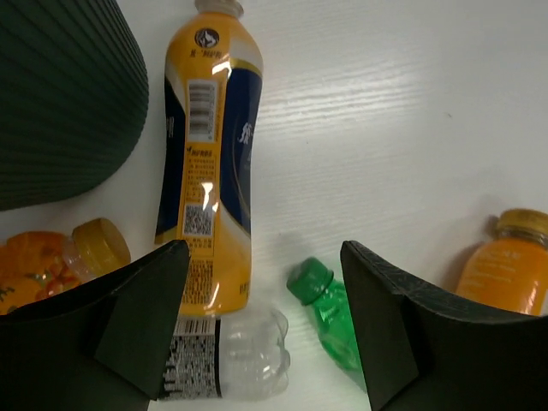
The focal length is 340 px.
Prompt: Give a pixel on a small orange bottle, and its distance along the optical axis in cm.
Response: x=51, y=261, 20.4cm

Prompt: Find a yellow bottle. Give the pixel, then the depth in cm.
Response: x=211, y=171, 19.9cm

